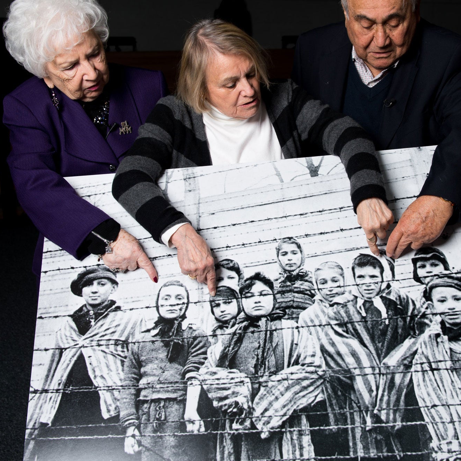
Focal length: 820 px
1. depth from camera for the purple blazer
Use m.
1.69 meters
